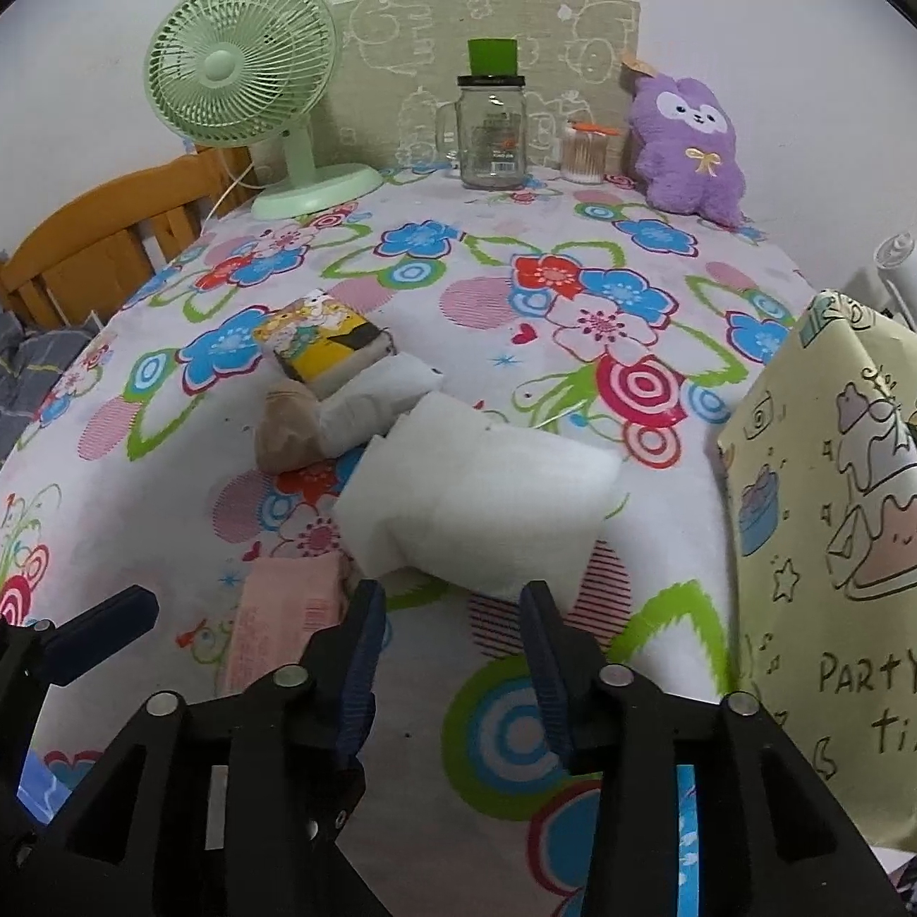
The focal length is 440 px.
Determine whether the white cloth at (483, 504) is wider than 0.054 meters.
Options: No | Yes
Yes

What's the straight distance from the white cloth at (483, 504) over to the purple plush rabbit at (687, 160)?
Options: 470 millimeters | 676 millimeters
470 millimeters

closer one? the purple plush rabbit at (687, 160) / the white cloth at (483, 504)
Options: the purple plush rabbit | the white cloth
the white cloth

